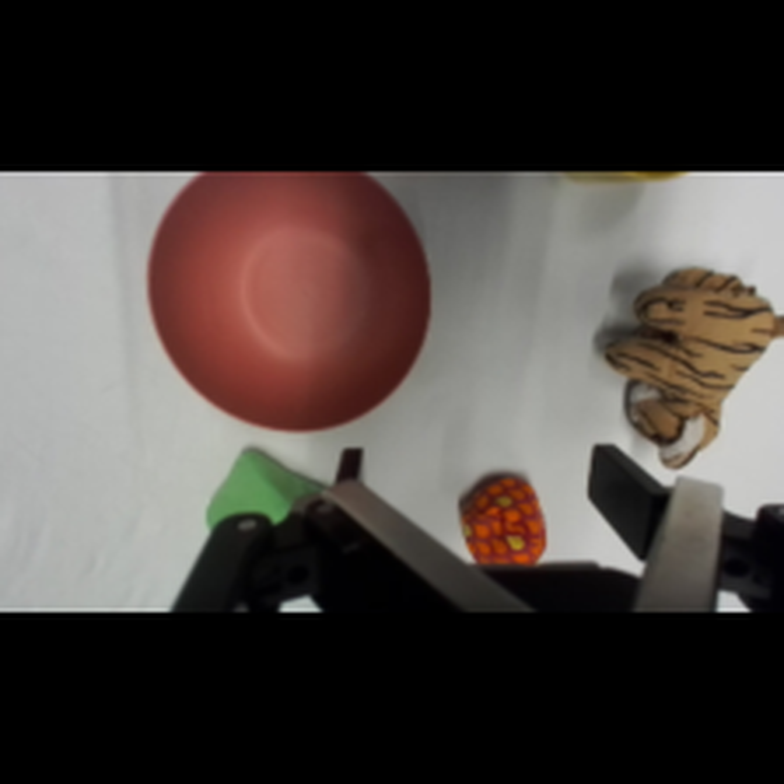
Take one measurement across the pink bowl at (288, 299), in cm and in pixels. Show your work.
Physical size: about 17.2 cm
Edges: (152, 301), (428, 301)
Size in pixels = 428 - 152 = 276 px
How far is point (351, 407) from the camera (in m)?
0.290
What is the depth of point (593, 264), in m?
0.318
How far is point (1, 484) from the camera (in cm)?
35.0
